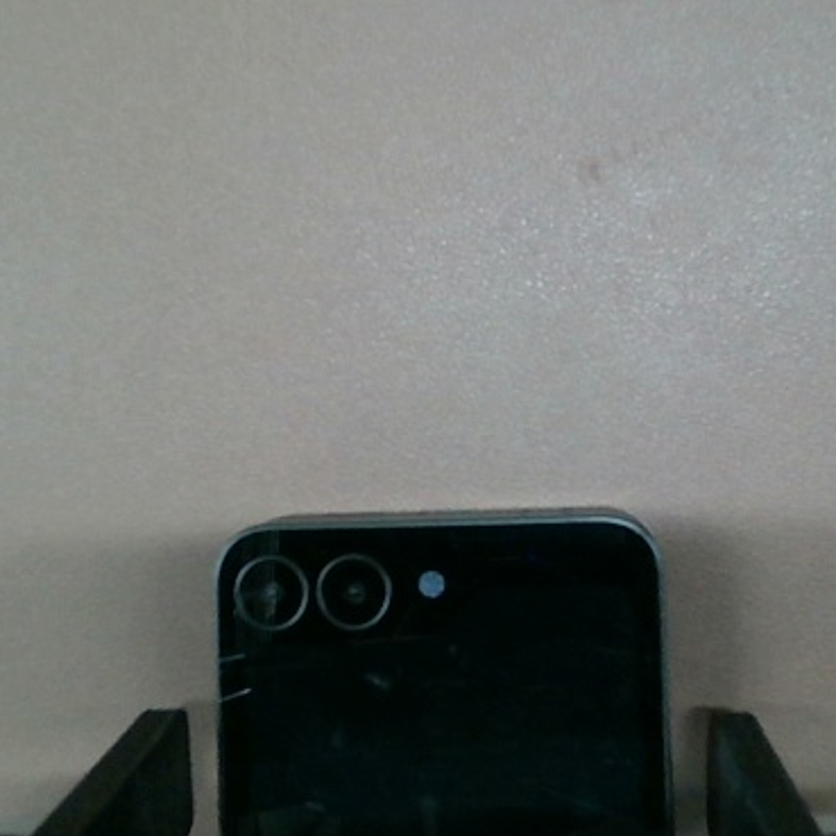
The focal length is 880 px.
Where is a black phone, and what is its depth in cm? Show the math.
Pixel: (445, 719)
Edges: (222, 726), (668, 721)
Apparent size = sqrt((668 - 222)**2 + (726 - 721)**2) = 446 px
Actual size ~ 6.8 cm
Distance from the camera = focal length * actual size / apparent size = 880 * 6.8 / 446 = 13.4 cm
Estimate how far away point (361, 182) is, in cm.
15.2
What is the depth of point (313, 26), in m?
0.153
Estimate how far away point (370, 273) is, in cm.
15.2
